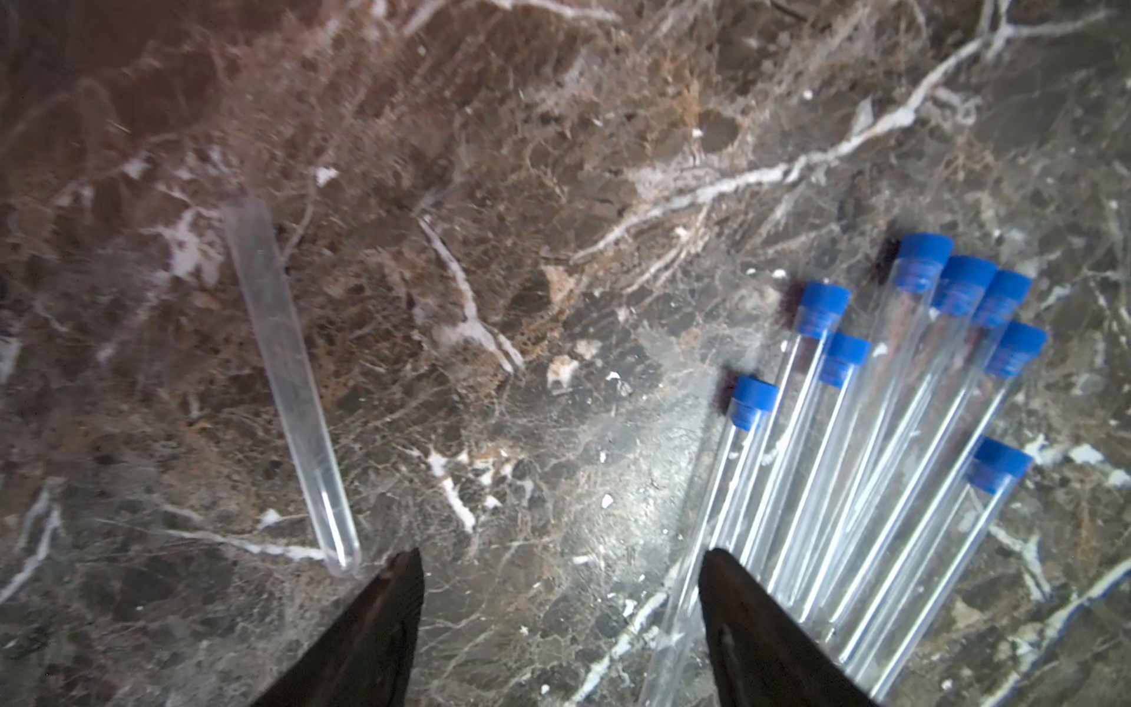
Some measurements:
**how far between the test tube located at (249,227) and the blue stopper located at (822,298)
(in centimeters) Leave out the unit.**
23.3

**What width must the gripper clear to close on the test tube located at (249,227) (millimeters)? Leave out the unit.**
18

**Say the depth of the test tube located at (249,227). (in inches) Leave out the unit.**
6.3

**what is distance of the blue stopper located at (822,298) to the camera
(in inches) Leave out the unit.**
6.2

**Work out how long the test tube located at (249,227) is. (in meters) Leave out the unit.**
0.157

